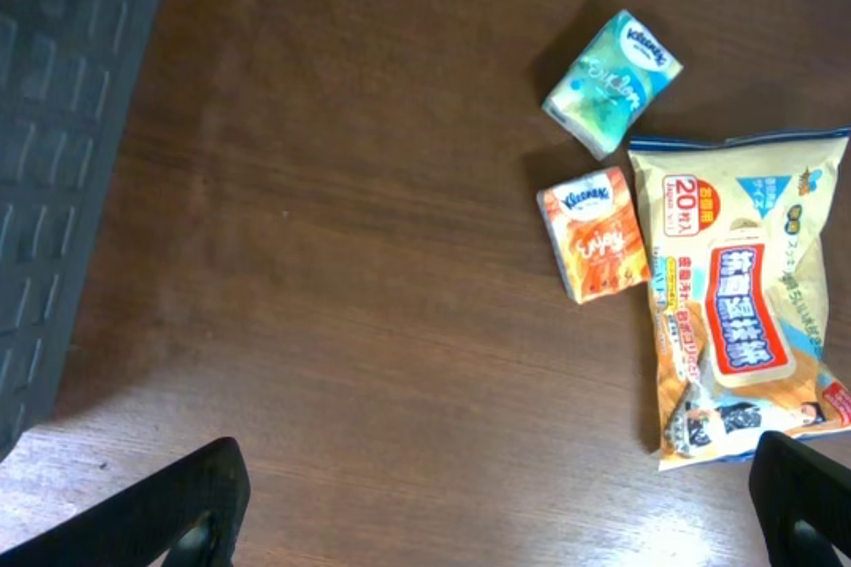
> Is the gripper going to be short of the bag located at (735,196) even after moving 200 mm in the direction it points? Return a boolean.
true
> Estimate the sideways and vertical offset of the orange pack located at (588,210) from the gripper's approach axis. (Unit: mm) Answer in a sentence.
It's 51 mm right and 26 mm down in the gripper's frame.
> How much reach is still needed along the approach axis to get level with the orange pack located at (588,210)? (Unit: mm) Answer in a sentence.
I'd say 228 mm.
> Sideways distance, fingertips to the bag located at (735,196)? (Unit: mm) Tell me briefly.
Something like 144 mm right.
